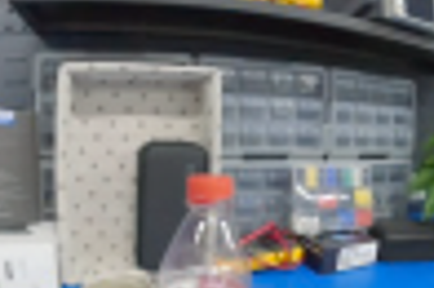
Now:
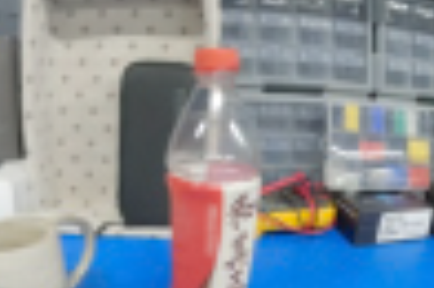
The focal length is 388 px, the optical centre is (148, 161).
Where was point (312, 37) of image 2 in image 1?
[280, 114]
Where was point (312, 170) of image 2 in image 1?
[279, 219]
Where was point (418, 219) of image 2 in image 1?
[367, 249]
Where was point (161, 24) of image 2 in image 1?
[165, 106]
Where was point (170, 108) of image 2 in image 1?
[182, 180]
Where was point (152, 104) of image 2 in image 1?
[169, 176]
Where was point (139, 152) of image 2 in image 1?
[157, 215]
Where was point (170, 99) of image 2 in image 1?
[183, 173]
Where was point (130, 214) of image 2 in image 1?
[147, 265]
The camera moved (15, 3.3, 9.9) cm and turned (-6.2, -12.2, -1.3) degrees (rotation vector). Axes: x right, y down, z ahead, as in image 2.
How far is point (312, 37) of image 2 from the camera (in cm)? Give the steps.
In image 1: (280, 114)
Lens distortion: too large to triangulate
Depth ≈ 52.3 cm
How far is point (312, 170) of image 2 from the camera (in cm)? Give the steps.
In image 1: (279, 219)
Lens distortion: too large to triangulate
Depth ≈ 57.0 cm
